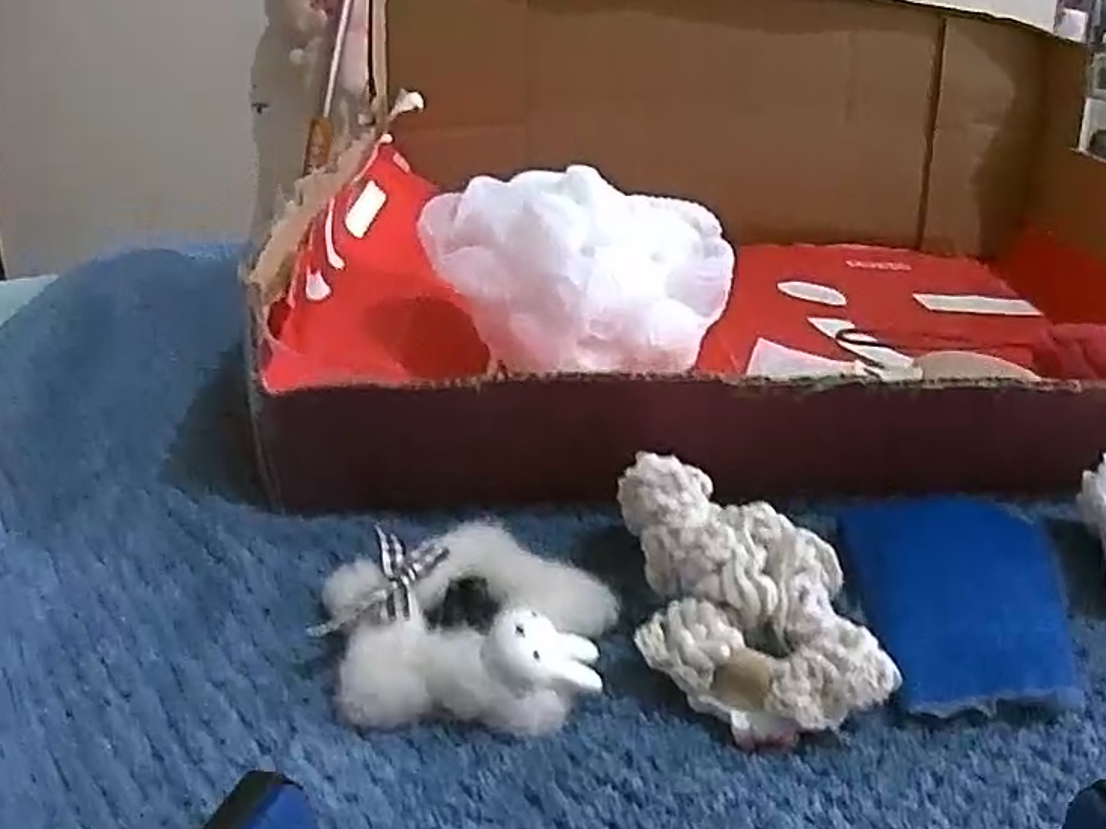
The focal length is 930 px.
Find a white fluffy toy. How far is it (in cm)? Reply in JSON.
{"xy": [520, 672], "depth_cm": 16.9}
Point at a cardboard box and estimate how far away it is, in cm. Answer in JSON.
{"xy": [812, 113], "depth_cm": 44.0}
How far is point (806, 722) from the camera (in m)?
0.17
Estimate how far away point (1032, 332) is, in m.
0.41
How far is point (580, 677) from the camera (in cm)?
17.6
